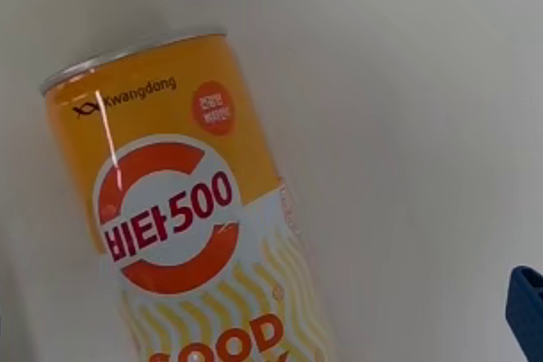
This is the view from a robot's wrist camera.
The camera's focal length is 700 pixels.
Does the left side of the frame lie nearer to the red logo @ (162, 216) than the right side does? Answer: Yes.
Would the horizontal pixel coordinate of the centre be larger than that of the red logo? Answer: Yes.
